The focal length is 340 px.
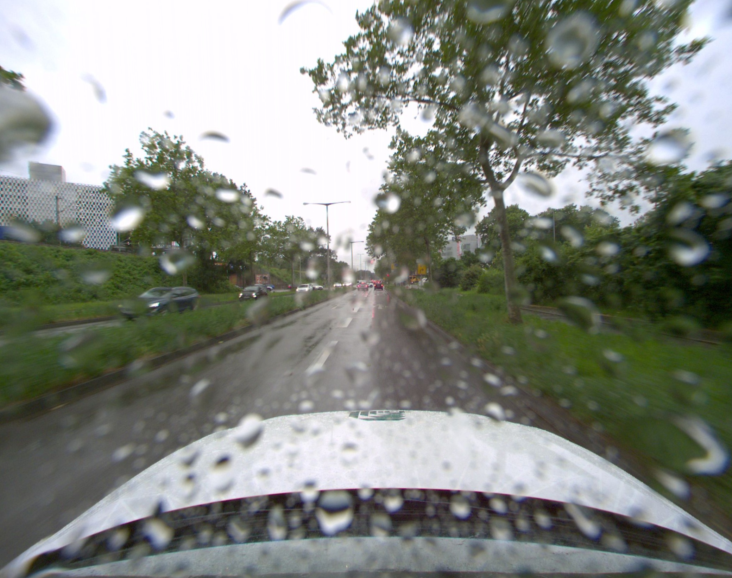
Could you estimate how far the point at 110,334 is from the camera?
6643 mm

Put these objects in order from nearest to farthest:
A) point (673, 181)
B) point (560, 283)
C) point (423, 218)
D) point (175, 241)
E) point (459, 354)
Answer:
point (459, 354) → point (673, 181) → point (560, 283) → point (423, 218) → point (175, 241)

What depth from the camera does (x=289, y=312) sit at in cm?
1636

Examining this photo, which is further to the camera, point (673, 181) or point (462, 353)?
point (673, 181)

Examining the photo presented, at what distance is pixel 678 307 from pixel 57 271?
1690 inches

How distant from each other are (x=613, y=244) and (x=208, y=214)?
22733 millimetres

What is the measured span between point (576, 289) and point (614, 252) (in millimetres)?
8391

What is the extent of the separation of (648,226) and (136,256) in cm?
5443

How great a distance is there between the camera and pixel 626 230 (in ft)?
42.0

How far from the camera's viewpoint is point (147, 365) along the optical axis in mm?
6220

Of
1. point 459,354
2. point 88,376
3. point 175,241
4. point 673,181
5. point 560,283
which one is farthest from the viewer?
point 175,241

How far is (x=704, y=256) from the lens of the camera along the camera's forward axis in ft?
32.1

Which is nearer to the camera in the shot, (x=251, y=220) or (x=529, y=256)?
(x=529, y=256)

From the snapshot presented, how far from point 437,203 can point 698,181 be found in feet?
26.5

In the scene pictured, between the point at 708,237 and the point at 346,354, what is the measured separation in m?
11.0

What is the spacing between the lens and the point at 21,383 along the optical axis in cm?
439

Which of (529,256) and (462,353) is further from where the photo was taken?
(529,256)

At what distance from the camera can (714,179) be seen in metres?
9.57

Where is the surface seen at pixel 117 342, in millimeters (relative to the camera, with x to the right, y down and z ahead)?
(-4289, 913, 5992)

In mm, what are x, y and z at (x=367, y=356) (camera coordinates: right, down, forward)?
(25, 1379, 7147)

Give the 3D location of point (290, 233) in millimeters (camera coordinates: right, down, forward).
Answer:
(-13032, -9467, 59134)

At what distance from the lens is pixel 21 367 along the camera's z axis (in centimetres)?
454

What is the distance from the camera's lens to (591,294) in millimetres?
17697
